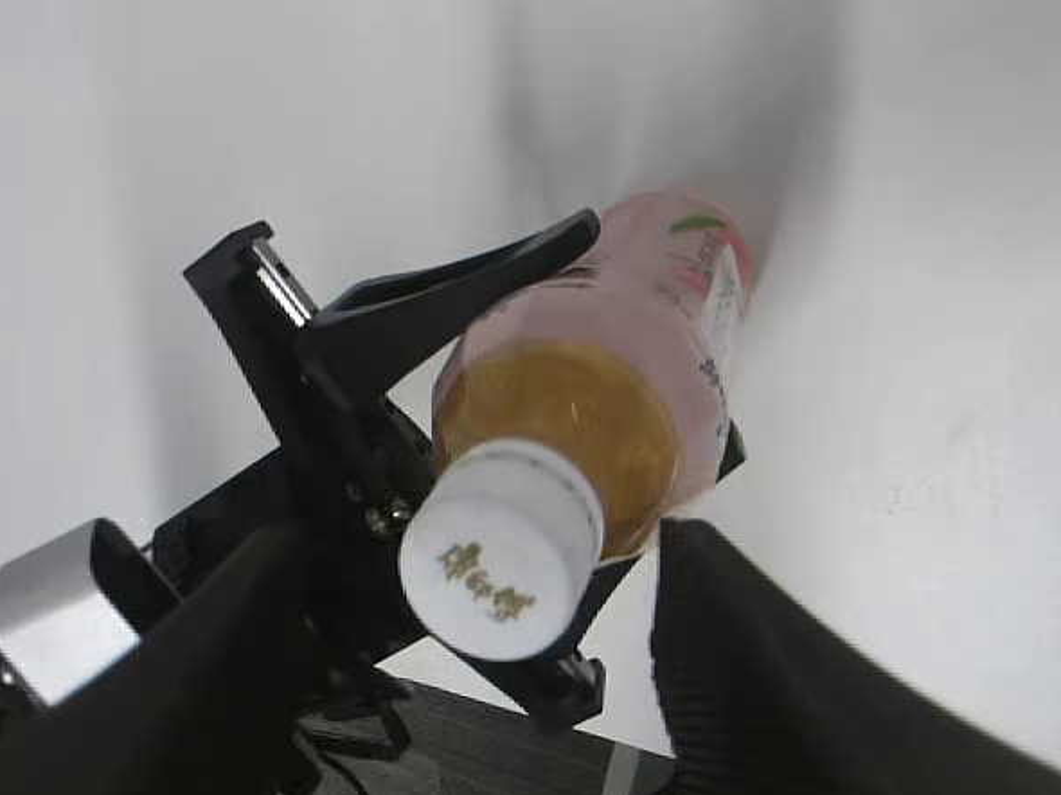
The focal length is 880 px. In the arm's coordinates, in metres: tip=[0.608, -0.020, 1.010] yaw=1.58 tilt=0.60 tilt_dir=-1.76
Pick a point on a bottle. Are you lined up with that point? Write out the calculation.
Bottle: pixel (628, 385)
Going straight down, the gripper lands at: (480, 584)
Offset right in the image ≈ 0.005 m
Offset up in the image ≈ 0.021 m
Image right, in the arm's axes = (cos(yaw), sin(yaw)) = (cos(1.58), sin(1.58)) = (-0.009, 1.000)
Image up, in the arm's axes = (-sin(yaw), cos(yaw)) = (-1.000, -0.009)
Move = offset right × image right + offset up × image up = 0.005 × (-0.009, 1.000) + 0.021 × (-1.000, -0.009) = (-0.021, 0.005) m
New position = tip + move = (0.608, -0.020) + (-0.021, 0.005) = (0.587, -0.015) m
Length of the move = √((-0.021)² + 0.005²) = 0.022 m
Lined up (within 0.02 m)? 0.022 ≥ 0.02, so no
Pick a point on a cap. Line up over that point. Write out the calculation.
Cap: pixel (504, 547)
Going straight down, the gripper lands at: (480, 584)
Offset right in the image ≈ 0.008 m
Offset up in the image ≈ 0.011 m
Image right, in the arm's axes = (cos(yaw), sin(yaw)) = (cos(1.58), sin(1.58)) = (-0.009, 1.000)
Image up, in the arm's axes = (-sin(yaw), cos(yaw)) = (-1.000, -0.009)
Move = offset right × image right + offset up × image up = 0.008 × (-0.009, 1.000) + 0.011 × (-1.000, -0.009) = (-0.011, 0.008) m
New position = tip + move = (0.608, -0.020) + (-0.011, 0.008) = (0.597, -0.012) m
Length of the move = √((-0.011)² + 0.008²) = 0.014 m
Lined up to begin with (within 0.02 m)? 0.014 < 0.02, so yes
